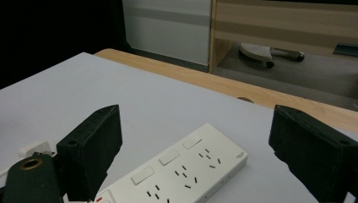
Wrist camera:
range to the strip located at column 181, row 173:
24.4 centimeters
sensor-to-spot at pixel column 235, row 47 distance:
207.8 centimeters
the spot at pixel column 196, row 39 distance to camera:
152.5 centimeters
the spot at pixel column 198, row 9 vs the spot at pixel column 156, row 135 farther:
the spot at pixel column 198, row 9
the spot at pixel column 226, row 154 observed depth:
26.5 centimeters
measured depth of the spot at pixel column 34, row 166:
6.0 centimeters
the spot at pixel column 45, row 76 z-depth:
51.6 centimeters
estimated 3D distance, the strip located at column 181, row 173 to the spot at pixel column 226, row 154:
7.1 centimeters
